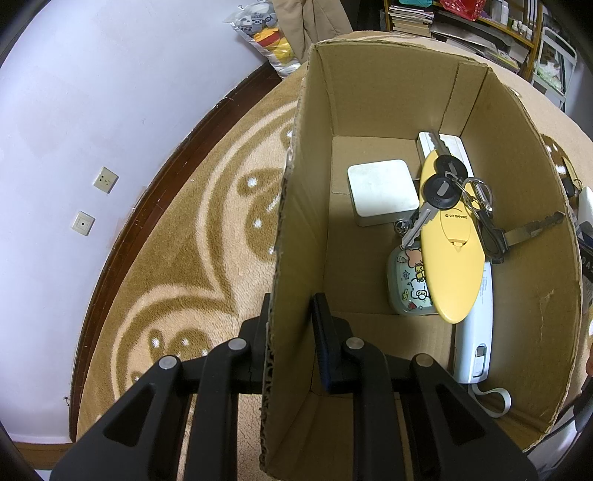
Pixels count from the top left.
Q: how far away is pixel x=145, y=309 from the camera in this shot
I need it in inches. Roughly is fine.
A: 9
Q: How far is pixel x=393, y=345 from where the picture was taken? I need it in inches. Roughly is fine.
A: 6
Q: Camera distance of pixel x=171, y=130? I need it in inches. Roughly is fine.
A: 31
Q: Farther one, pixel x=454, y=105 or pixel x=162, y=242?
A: pixel x=162, y=242
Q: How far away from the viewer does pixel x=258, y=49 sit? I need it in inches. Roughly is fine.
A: 30
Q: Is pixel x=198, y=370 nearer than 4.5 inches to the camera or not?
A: yes
